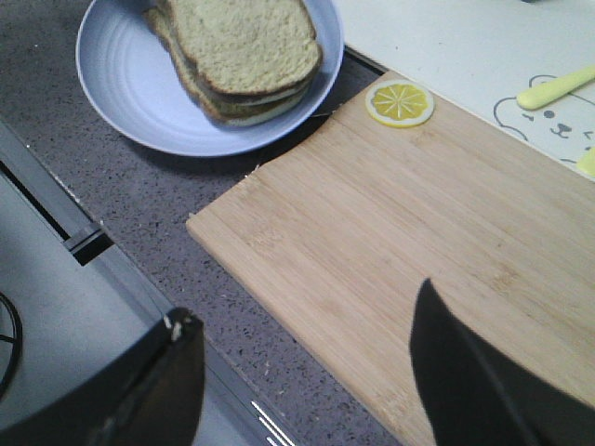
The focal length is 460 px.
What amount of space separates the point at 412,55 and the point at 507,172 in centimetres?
17.0

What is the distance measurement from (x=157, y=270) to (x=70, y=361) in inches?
38.50

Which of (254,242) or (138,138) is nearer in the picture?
(254,242)

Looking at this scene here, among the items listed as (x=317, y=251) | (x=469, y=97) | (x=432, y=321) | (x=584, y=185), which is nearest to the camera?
(x=432, y=321)

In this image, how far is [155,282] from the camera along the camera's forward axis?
321 mm

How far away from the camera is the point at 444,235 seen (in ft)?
1.051

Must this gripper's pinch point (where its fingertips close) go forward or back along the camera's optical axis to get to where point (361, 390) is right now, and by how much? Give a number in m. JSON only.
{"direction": "forward", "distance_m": 0.146}

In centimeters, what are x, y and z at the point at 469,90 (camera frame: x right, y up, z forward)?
(16.2, 11.2, 42.5)

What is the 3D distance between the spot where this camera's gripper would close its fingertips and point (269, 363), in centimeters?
18.3

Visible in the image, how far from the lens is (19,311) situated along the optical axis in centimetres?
120.8

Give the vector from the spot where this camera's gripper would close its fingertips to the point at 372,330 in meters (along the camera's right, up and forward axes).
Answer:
(0.045, -0.041, 0.165)

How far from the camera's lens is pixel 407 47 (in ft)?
1.523

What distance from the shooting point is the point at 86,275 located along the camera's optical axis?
1.264m

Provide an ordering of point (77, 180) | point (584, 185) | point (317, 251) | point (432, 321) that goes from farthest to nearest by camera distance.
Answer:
point (77, 180) > point (584, 185) > point (317, 251) > point (432, 321)

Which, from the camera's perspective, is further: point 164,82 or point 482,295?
point 164,82

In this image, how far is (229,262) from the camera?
1.024 ft

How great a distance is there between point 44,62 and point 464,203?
42.2 centimetres

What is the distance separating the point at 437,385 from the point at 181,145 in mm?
321

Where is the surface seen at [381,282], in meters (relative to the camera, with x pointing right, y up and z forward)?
(0.057, -0.046, 0.300)

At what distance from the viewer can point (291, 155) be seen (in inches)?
14.44

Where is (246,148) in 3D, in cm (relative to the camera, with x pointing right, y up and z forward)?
(-3.8, 5.1, 36.7)

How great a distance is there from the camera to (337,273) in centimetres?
30.5

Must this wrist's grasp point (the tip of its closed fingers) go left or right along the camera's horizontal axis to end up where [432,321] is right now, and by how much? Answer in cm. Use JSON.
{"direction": "right", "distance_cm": 2.7}

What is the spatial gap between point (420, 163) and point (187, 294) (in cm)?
20.1

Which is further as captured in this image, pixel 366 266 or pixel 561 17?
pixel 561 17

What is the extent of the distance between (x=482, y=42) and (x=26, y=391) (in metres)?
1.196

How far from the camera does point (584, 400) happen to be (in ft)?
0.840
